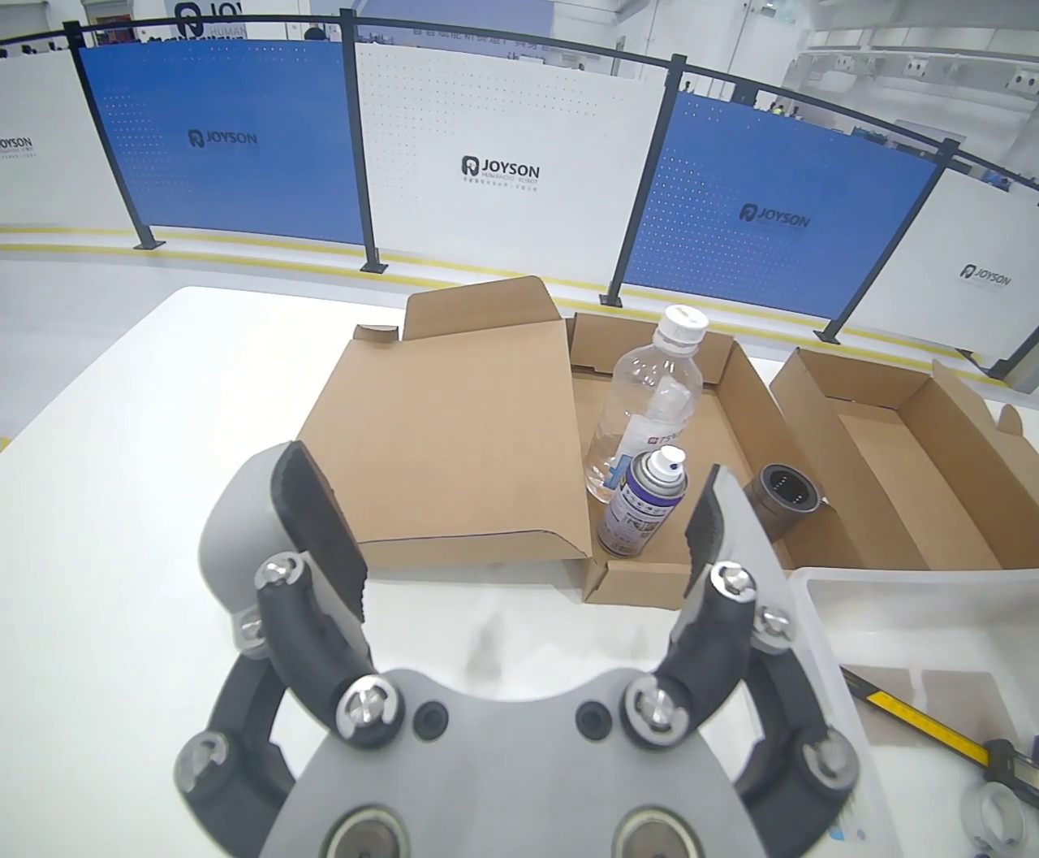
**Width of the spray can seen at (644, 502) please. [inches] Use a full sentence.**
For the spray can seen at (644, 502), the width is 1.6 in.

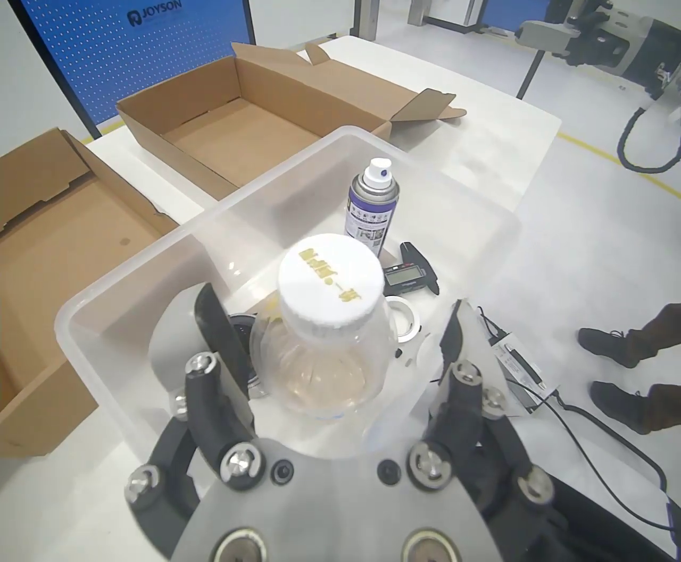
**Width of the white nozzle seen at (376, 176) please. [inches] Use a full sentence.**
For the white nozzle seen at (376, 176), the width is 0.8 in.

